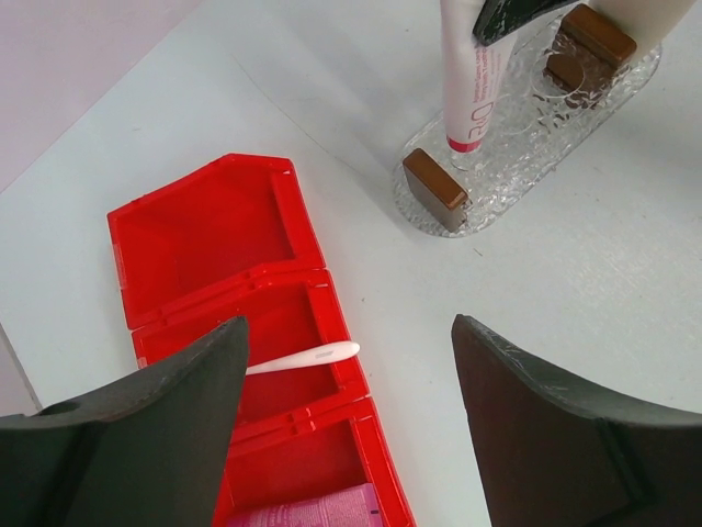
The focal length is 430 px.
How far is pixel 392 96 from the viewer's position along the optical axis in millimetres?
450

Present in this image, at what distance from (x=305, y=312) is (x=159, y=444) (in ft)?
1.122

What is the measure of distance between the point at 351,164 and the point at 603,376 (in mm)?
305

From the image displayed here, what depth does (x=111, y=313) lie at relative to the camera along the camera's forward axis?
19.00 inches

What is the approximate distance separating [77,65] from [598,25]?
1.773ft

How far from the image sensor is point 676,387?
346mm

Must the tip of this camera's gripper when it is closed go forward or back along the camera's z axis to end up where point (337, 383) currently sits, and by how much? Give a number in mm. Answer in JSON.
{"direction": "forward", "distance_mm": 214}

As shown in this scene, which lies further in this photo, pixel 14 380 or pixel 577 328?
pixel 14 380

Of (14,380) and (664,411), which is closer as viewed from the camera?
(664,411)

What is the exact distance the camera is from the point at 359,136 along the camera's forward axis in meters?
0.450

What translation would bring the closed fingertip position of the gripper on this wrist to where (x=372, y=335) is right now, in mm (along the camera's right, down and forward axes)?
(19, 48, 262)

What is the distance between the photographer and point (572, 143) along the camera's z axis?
397 millimetres

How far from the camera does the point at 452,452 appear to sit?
377mm

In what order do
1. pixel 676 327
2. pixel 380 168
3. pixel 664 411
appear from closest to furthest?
pixel 664 411
pixel 676 327
pixel 380 168

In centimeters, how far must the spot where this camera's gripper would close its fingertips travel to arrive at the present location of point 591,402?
8.7

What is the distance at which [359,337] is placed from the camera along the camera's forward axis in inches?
16.28

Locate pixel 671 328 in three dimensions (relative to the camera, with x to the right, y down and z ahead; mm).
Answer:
(265, 52, 354)

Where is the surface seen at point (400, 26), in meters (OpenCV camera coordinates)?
(0.050, -0.260, 0.461)

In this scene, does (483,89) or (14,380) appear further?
(14,380)

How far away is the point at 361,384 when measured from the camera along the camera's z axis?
0.370 m

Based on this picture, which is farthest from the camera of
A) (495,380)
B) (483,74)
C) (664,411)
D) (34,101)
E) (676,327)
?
(34,101)

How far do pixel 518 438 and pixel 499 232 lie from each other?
1.094 ft

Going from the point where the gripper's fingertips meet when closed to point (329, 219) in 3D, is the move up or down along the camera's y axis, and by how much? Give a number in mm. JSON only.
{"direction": "up", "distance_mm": 67}

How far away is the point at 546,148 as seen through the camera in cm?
40.0

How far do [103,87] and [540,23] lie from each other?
1.687 feet

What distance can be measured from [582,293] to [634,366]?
71mm

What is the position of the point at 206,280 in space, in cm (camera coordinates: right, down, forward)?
(-15.7, 1.4, 45.6)
